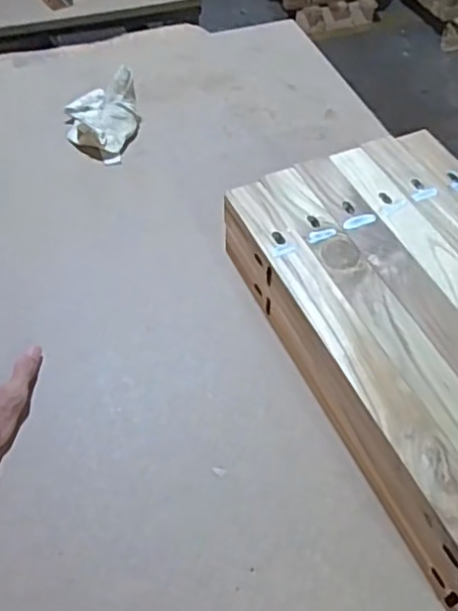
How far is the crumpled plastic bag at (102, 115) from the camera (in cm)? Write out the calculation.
Edge pixels: (119, 67), (118, 162)
Real size ≈ 13.0 cm
Apparent size = √((119 - 118)² + (162 - 67)²) = 95 px
Focal length ≈ 610 px
Distance = focal length · real size / apparent size = 610 · 13.0 / 95 = 83.5 cm
